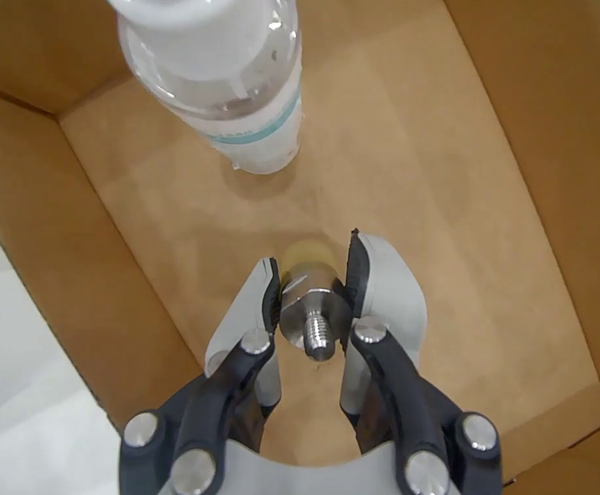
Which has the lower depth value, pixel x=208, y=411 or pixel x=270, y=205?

pixel x=208, y=411

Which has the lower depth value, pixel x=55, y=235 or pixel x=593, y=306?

pixel x=55, y=235

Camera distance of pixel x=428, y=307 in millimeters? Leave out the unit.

165

